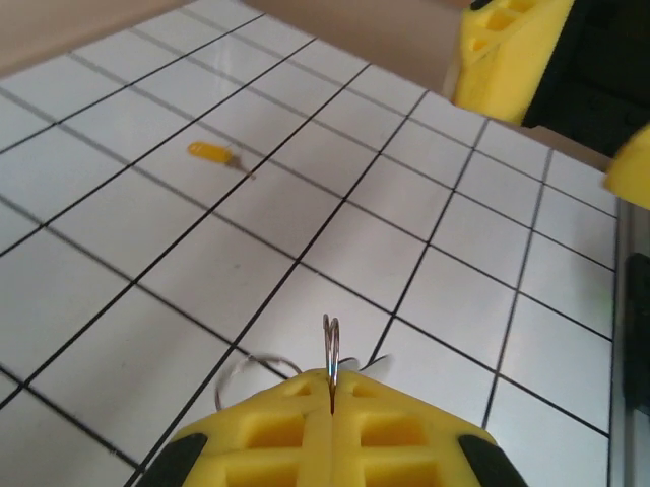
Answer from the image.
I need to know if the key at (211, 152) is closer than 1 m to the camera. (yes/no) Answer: yes
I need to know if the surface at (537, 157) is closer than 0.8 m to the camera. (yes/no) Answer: yes
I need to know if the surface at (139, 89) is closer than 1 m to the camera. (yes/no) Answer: yes
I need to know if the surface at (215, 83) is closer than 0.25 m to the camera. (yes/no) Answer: no
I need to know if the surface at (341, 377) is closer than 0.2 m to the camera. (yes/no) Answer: yes
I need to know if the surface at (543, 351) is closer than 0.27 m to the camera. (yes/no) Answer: no
